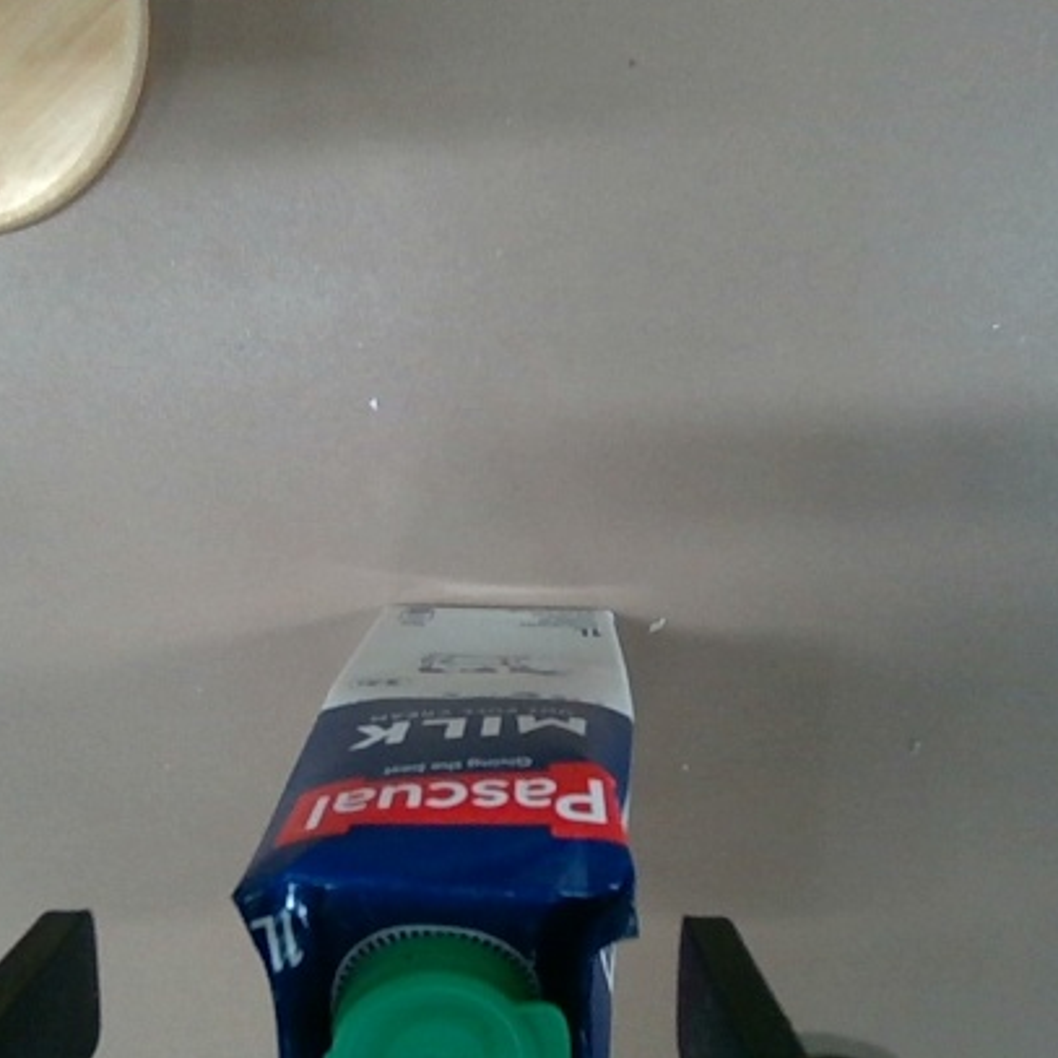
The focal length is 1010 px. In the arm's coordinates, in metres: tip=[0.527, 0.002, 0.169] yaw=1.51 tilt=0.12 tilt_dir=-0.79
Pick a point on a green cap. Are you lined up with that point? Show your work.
Green cap: at (445, 1054)
Going straight down, the gripper lands at: (386, 976)
Offset right in the picture: about 0.012 m
Offset up in the picture: about 0.001 m
Picture right, in the arm's axes = (cos(yaw), sin(yaw)) = (cos(1.51), sin(1.51)) = (0.061, 0.998)
Picture up, in the arm's axes = (-sin(yaw), cos(yaw)) = (-0.998, 0.061)
Move = offset right * picture right + offset up * picture up = 0.012 * (0.061, 0.998) + 0.001 * (-0.998, 0.061) = (0.000, 0.012) m
Target = tip + move = (0.527, 0.002) + (0.000, 0.012) = (0.527, 0.014) m
Length of the move = sqrt(0.000^2 + 0.012^2) = 0.012 m
Lined up (within 0.02 m)? 0.012 < 0.02, so yes
